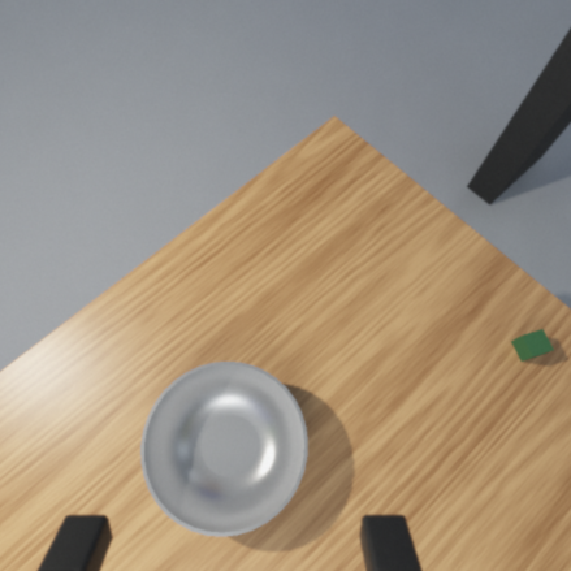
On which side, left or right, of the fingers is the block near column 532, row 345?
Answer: My answer: right.
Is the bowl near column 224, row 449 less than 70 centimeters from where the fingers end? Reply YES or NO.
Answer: YES.
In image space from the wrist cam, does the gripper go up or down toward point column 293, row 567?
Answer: Down from the camera's view.
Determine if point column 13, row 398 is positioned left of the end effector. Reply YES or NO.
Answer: YES.
